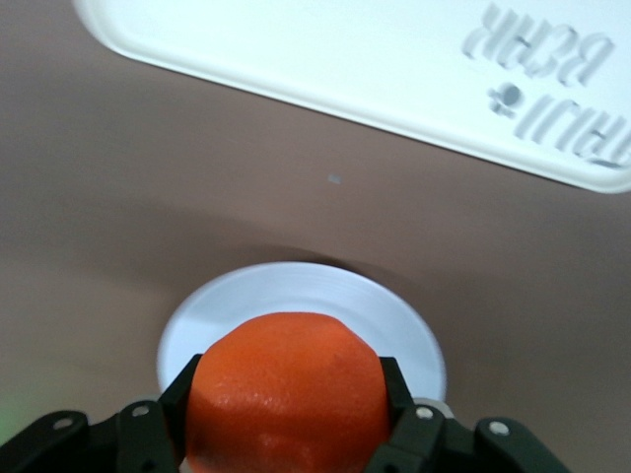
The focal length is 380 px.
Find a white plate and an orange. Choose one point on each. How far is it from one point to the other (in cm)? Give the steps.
White plate: at (252, 291), depth: about 27.3 cm
Orange: at (288, 396), depth: about 11.4 cm
Gap in the image plane: about 3.9 cm
Depth gap = 27.3 - 11.4 = 15.9 cm
Total distance = sqrt(gap in the image plane^2 + depth gap^2) = sqrt(3.9^2 + 15.9^2) = 16.4 cm
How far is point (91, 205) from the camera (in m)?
0.285
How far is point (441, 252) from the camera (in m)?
0.281
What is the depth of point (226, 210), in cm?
28.0
